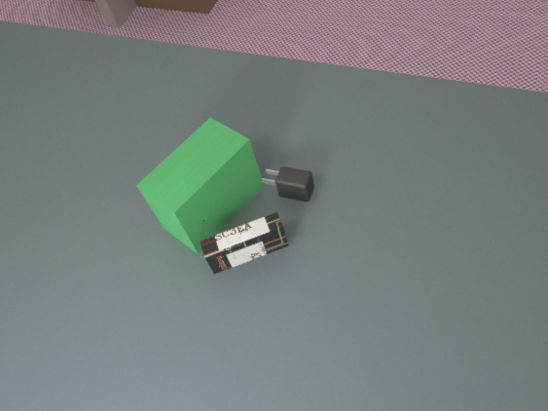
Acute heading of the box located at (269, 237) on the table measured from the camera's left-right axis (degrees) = 18
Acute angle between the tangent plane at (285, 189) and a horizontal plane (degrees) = 89
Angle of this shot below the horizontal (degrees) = 54
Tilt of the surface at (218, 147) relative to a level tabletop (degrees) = 0
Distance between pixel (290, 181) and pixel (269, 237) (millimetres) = 69
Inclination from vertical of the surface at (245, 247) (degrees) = 0
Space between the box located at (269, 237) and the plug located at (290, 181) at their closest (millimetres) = 41
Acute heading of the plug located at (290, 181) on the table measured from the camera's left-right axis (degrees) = 20
